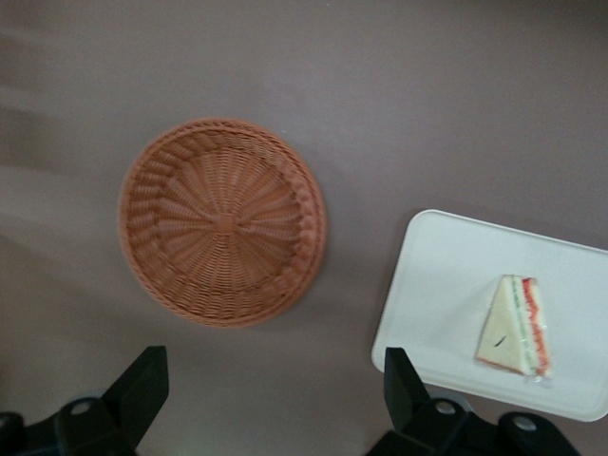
how far away is the spot at (73, 441) from the camera in this shot
Maybe 90mm.

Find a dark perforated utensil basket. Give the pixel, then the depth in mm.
I don't see any dark perforated utensil basket in this image.

Looking at this photo, what's the depth of the sandwich?
Estimated at 508mm.

I'd like the distance from the camera to the basket at pixel (219, 219).
Around 551mm.

How far is the spot at (47, 332) from where the picture was taken?
Depth: 610mm.

